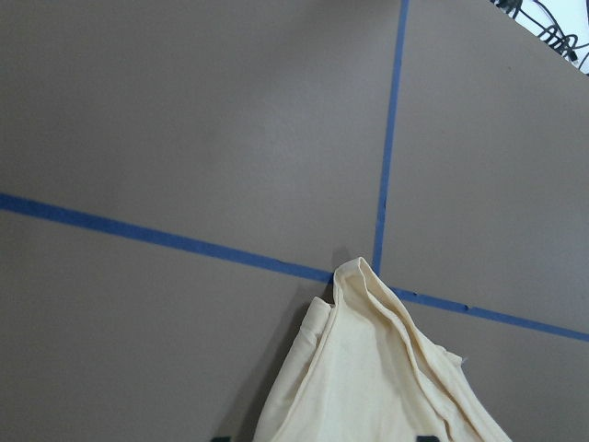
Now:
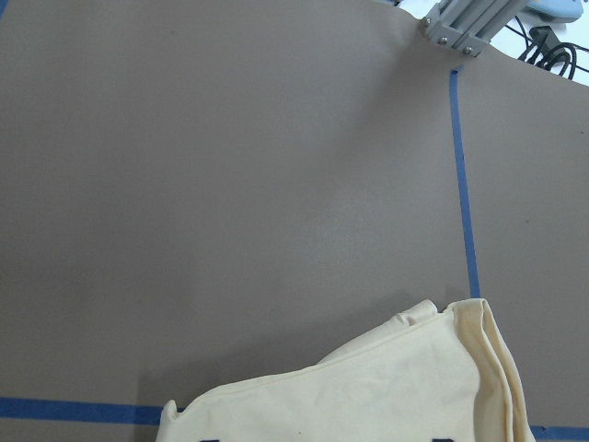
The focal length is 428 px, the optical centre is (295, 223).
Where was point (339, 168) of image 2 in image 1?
[286, 45]
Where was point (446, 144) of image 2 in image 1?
[388, 47]
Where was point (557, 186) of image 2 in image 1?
[474, 109]
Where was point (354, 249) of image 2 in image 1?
[288, 120]
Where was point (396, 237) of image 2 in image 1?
[326, 118]
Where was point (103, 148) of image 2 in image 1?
out of view
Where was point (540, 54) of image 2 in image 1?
out of view
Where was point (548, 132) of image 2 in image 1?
[479, 60]
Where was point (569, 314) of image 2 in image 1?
[457, 214]
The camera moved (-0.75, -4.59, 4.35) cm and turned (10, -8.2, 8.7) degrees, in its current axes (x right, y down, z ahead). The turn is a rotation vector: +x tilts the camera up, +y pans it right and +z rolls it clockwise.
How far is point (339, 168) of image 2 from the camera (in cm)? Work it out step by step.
Same point in image 1: (286, 45)
Lens distortion: small
Without the rotation = (286, 45) rotated by (-10, 8.2, -8.7) degrees = (326, 126)
Parallax in y = 126 − 168 = -42 px
Pixels from centre = 126 − 223 = -97 px
Depth = (focal length × move down − pixels from centre × move ahead) / parallax = (428 × (-4.59) − (-97) × 4.35) / (-42) = (-1964.52 − (-421.95)) / (-42) = -1542.57 / (-42) = 36.7 cm
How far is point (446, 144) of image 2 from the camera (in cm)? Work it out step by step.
Same point in image 1: (388, 47)
Lens distortion: small
Without the rotation = (388, 47) rotated by (-10, 8.2, -8.7) degrees = (425, 108)
Parallax in y = 108 − 144 = -36 px
Pixels from centre = 108 − 223 = -115 px
Depth = (focal length × move down − pixels from centre × move ahead) / parallax = (428 × (-4.59) − (-115) × 4.35) / (-36) = (-1964.52 − (-500.25)) / (-36) = -1464.27 / (-36) = 40.7 cm
